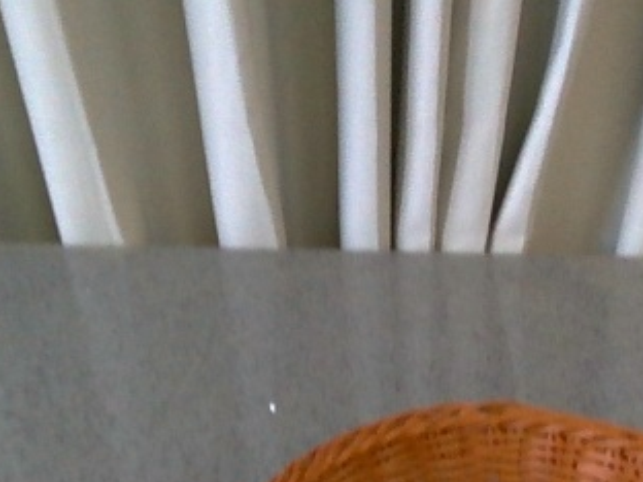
1. How far would I have to move to get from the spot at pixel (x=530, y=132) to the spot at pixel (x=608, y=272) in a straight line? Report lengths in centimetres. No need to be exact. Say it as you would aloud.
thirteen centimetres
2. Say the depth of the spot at pixel (x=349, y=365). Report lengths in centimetres. No need to be exact. Say it as you would aloud.
fifty-three centimetres
3. Between the spot at pixel (x=608, y=272) and the spot at pixel (x=326, y=384), what's closest to the camera?
the spot at pixel (x=326, y=384)
